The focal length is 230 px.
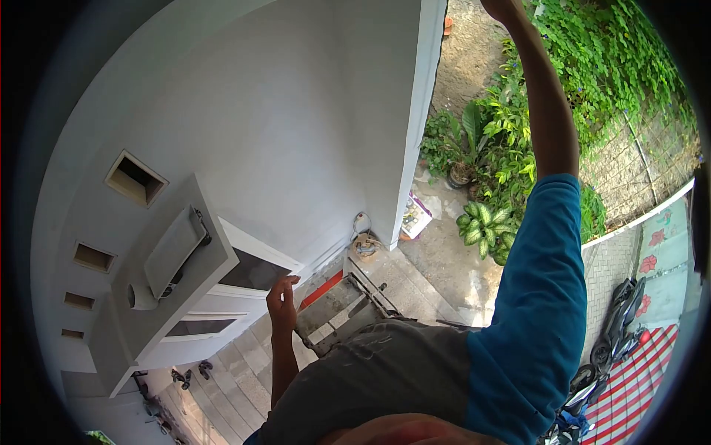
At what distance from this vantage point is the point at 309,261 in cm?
228.7

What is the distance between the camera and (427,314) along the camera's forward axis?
92.29 inches

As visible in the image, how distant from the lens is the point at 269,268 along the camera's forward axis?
262.9 cm

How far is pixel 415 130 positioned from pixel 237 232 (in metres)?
1.03

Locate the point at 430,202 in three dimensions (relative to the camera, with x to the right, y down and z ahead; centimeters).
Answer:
(88.1, -22.7, 281.8)

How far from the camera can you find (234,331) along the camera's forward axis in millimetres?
2072

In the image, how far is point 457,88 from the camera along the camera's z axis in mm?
2246

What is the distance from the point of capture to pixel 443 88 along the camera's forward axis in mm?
2388

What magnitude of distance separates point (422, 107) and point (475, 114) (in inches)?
73.75

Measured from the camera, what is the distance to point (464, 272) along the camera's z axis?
2.57 metres

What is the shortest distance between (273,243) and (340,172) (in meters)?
0.70

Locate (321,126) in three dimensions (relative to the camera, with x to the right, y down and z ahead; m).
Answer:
(-0.184, -0.436, 0.980)

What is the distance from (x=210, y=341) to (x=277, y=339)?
85.21 inches

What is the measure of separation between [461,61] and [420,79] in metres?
2.05

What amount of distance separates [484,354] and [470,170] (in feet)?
9.10

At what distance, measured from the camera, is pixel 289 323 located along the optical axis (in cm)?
45.3

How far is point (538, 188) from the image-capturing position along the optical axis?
25.9 centimetres

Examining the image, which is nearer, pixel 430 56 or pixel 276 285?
pixel 276 285

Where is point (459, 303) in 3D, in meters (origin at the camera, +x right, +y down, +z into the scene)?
(1.153, 0.976, 2.404)
